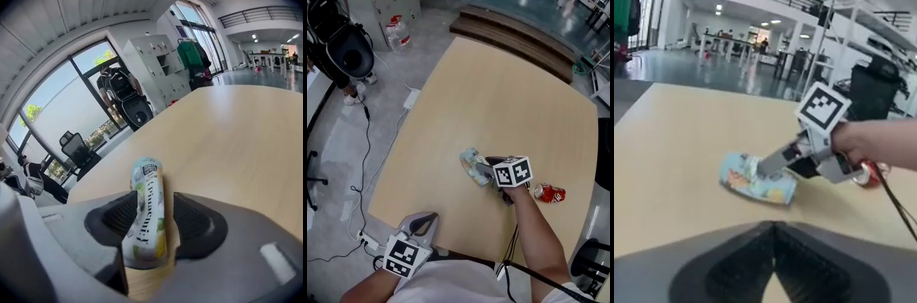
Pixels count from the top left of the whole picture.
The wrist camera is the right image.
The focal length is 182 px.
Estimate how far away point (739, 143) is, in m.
0.506
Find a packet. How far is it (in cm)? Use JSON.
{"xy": [754, 181], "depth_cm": 34.4}
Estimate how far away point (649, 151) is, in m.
0.371
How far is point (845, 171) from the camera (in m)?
0.305
